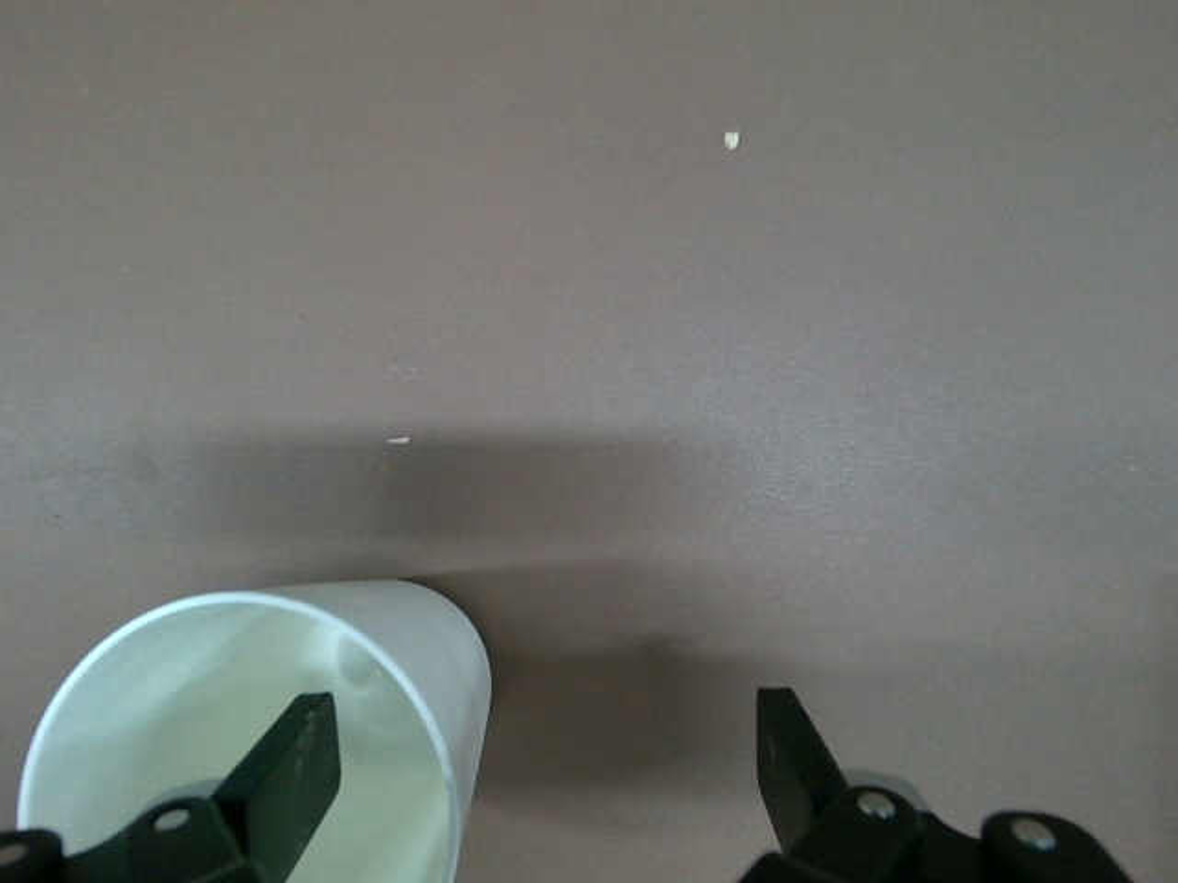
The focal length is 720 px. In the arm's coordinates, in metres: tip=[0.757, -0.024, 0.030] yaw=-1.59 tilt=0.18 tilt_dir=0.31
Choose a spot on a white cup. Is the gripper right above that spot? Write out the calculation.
White cup: pixel (153, 718)
Spot straight below the gripper: (560, 667)
Error right in the picture ≈ -0.079 m
Error up in the picture ≈ 0.003 m
Picture right, in the arm's axes = (cos(yaw), sin(yaw)) = (cos(-1.59), sin(-1.59)) = (-0.019, -1.000)
Picture up, in the arm's axes = (-sin(yaw), cos(yaw)) = (1.000, -0.019)
Move = error right × picture right + error up × picture up = -0.079 × (-0.019, -1.000) + 0.003 × (1.000, -0.019) = (0.005, 0.079) m
Goal = tip + move = (0.757, -0.024) + (0.005, 0.079) = (0.762, 0.055) m
Length of the move = √(0.005² + 0.079²) = 0.079 m
Lined up (within 0.02 m)? 0.079 ≥ 0.02, so no
